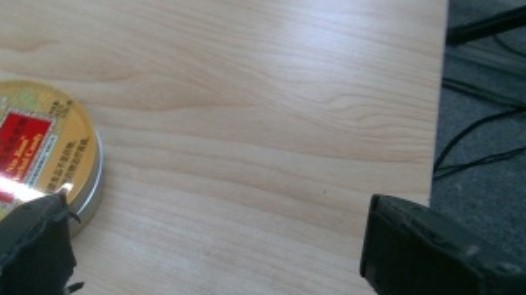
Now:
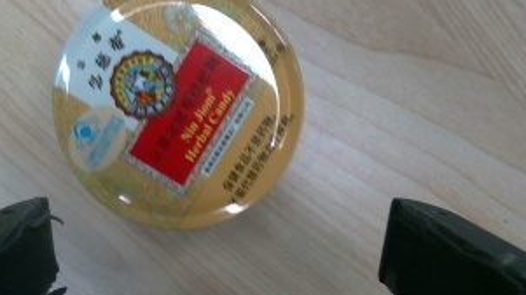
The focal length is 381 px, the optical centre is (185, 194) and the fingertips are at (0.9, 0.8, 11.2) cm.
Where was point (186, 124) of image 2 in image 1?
[9, 161]
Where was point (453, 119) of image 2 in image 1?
[241, 135]
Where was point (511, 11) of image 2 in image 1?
[246, 71]
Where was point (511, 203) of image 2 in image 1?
[321, 178]
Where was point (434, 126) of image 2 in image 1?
[229, 143]
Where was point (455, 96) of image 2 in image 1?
[235, 122]
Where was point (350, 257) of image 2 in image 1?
[205, 255]
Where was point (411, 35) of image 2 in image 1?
[186, 97]
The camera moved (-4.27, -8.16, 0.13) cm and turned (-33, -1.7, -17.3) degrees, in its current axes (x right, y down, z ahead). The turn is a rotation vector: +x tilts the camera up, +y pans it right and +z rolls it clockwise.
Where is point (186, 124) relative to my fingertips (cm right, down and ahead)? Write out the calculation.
In image 1: (9, 161)
Lens distortion: small
Corrected for the turn = (9, 161) rotated by (33, 1.7, 17.3) degrees = (33, -171)
Parallax in y = -171 − 124 = -295 px
Pixels from centre = -171 − 194 = -365 px
Depth = (focal length × move down − pixels from centre × move ahead) / parallax = (381 × (-8.16) − (-365) × 0.13) / (-295) = (-3108.96 − (-47.45)) / (-295) = -3061.51 / (-295) = 10.4 cm
Right of the camera = (x − centre x) × depth / focal length = (186 − 185) × 10.4 / 381 = 0.0 cm
Down from the camera = (y − centre y) × depth / focal length = (124 − 194) × 10.4 / 381 = -1.9 cm
From the fingertips = (right, down, depth) − fingertips = (0.0, -1.9, 10.4) − (0.9, 0.8, 11.2) = (-0.9, -2.7, -0.8) cm
Between the fingers? no
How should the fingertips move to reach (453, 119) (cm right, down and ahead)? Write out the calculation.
In image 1: (241, 135)
Lens distortion: small
Corrected for the turn = (241, 135) rotated by (33, 1.7, 17.3) degrees = (332, -111)
Parallax in y = -111 − 119 = -230 px
Pixels from centre = -111 − 194 = -305 px
Depth = (focal length × move down − pixels from centre × move ahead) / parallax = (381 × (-8.16) − (-305) × 0.13) / (-230) = (-3108.96 − (-39.65)) / (-230) = -3069.31 / (-230) = 13.3 cm
Right of the camera ≈ 9.5 cm
Down from the camera ≈ -2.7 cm
From the fingertips = (right, down, depth) − fingertips = (9.5, -2.7, 13.3) − (0.9, 0.8, 11.2) = (8.6, -3.5, 2.1) cm
Between the fingers? no
